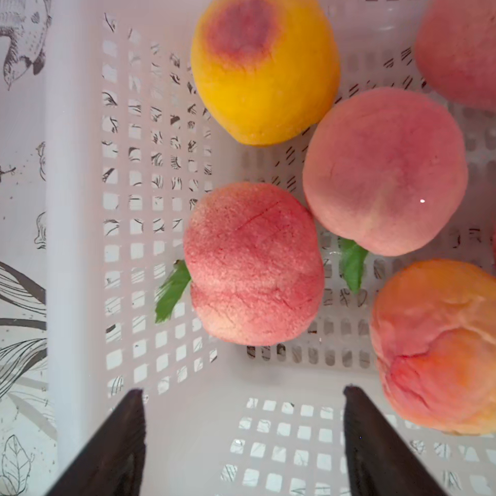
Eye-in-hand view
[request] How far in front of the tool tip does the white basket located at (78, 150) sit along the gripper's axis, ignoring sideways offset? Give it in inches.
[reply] 2.7in
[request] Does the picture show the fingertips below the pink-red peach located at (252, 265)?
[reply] Yes
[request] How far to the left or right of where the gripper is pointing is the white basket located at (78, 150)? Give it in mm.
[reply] Left: 65mm
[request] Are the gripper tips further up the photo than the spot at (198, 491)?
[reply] Yes
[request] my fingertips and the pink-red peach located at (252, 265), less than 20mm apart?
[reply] No
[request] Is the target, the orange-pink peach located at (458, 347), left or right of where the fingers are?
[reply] Right
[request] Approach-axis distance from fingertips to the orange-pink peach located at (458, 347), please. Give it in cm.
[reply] 2.8cm
